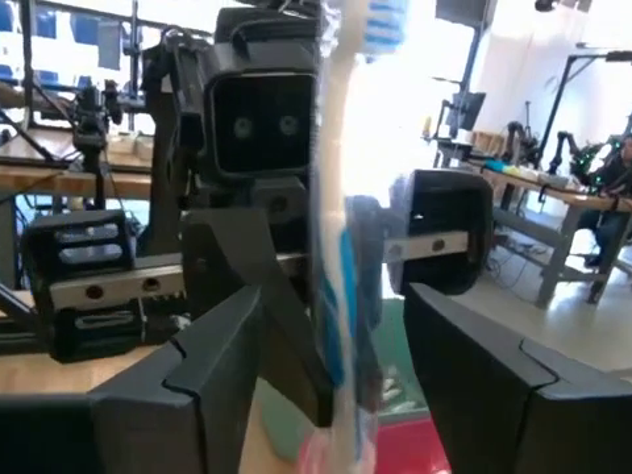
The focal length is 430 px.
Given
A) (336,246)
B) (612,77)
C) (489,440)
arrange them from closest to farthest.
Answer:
(489,440) < (336,246) < (612,77)

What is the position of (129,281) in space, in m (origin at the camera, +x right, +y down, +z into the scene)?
(-0.070, 0.016, 0.158)

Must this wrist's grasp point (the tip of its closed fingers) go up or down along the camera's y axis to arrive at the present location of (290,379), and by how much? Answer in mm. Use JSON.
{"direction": "down", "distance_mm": 20}

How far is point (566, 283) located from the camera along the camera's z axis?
3708 mm

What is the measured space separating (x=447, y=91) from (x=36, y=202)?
4.179 m

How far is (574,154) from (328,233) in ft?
13.996

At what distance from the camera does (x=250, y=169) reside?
0.183 metres

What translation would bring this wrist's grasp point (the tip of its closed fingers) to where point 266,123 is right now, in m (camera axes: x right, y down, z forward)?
(-0.027, -0.064, 0.065)

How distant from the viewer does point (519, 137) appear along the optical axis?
4.062m

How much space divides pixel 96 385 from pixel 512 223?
348.0cm

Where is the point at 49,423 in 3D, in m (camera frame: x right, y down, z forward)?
(-0.021, 0.015, 0.033)

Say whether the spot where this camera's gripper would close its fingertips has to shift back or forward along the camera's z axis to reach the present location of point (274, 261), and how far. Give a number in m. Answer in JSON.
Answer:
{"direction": "forward", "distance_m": 0.031}

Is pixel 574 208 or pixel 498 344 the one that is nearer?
pixel 498 344

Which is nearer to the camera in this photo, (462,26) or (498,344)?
(498,344)

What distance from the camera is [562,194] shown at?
3084mm

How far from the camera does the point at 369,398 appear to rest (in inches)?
4.08

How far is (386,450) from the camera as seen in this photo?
1.578 ft

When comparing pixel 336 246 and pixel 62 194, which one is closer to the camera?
pixel 336 246

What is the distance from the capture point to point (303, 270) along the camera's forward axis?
0.172 metres

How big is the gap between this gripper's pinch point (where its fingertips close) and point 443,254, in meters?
0.105

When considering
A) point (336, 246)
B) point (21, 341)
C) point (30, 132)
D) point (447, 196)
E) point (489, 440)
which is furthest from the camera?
point (30, 132)

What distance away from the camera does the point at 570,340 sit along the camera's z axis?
2736 millimetres

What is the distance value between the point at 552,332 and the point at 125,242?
123.62 inches

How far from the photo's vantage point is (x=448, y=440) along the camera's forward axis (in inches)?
3.41

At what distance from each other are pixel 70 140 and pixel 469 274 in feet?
6.414

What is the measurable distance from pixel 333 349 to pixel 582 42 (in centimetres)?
567.6

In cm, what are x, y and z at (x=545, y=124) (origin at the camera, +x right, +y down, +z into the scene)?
(247.2, -121.5, 467.1)
